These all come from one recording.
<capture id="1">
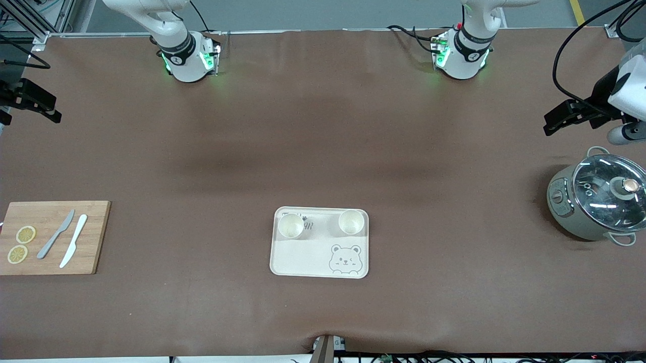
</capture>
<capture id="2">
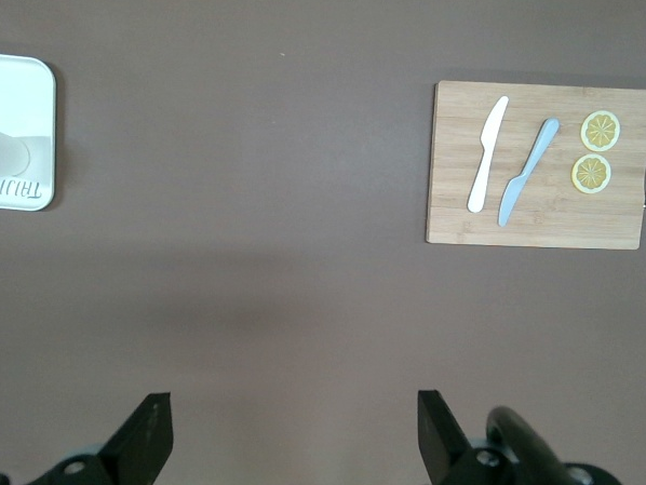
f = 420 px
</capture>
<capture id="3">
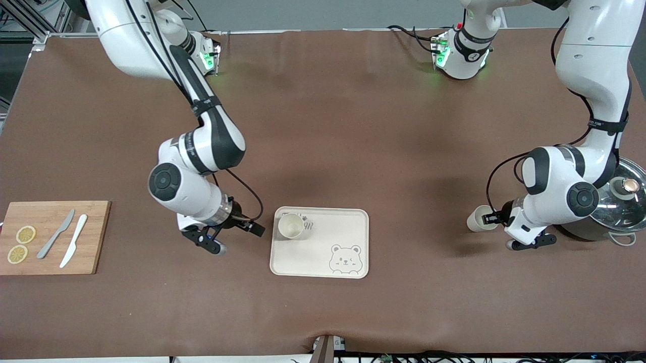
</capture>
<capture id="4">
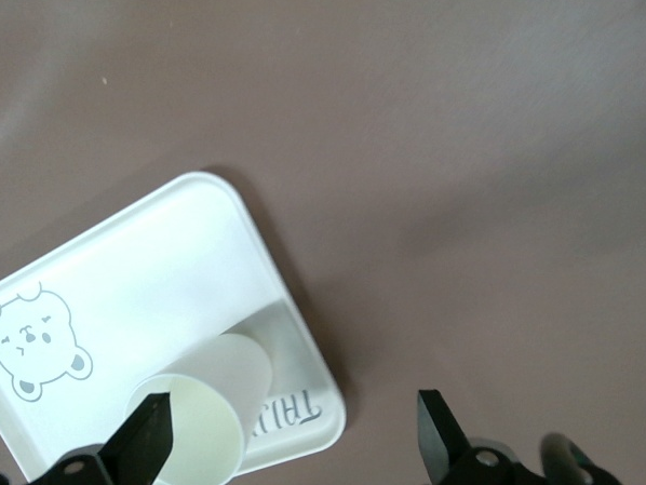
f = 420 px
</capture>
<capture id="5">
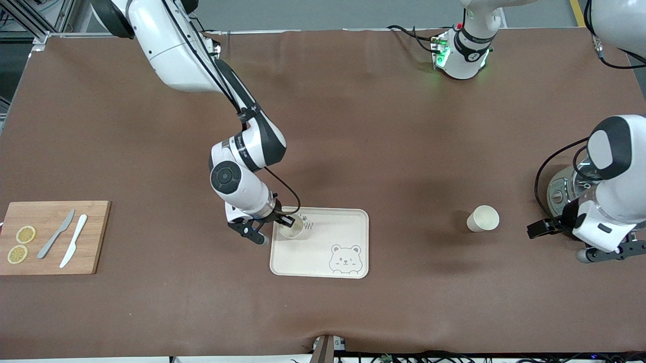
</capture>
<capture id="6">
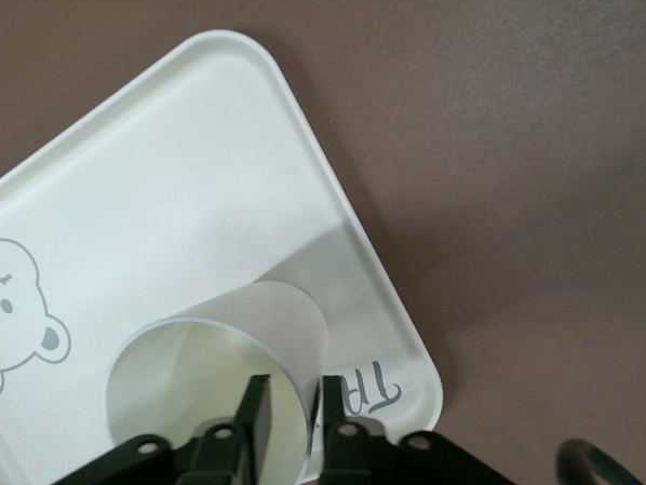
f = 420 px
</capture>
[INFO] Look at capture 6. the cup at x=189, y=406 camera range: 17.2 centimetres
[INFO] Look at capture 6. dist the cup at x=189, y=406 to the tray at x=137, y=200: 10.7 centimetres
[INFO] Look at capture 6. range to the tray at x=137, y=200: 21.4 centimetres
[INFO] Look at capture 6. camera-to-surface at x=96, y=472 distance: 9.9 centimetres
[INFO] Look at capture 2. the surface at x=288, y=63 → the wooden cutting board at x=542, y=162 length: 40.9 centimetres
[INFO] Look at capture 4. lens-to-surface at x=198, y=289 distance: 30.3 centimetres
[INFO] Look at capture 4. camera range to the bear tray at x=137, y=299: 31.4 centimetres
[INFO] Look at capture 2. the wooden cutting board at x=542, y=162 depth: 62.8 centimetres
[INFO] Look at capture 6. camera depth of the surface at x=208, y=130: 20.0 centimetres
